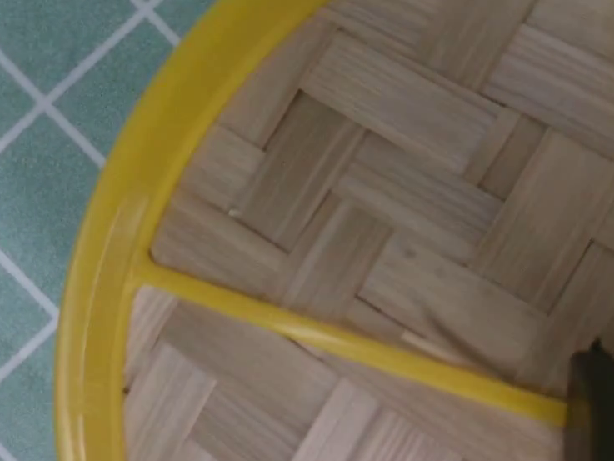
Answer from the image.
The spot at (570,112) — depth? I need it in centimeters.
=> 13.3 cm
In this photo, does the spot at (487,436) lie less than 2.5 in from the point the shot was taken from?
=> No
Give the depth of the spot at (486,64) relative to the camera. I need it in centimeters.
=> 13.8 cm
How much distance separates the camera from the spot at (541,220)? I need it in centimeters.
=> 13.3 cm
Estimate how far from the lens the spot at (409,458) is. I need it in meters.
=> 0.136 m
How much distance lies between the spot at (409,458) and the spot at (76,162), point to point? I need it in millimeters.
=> 141 mm
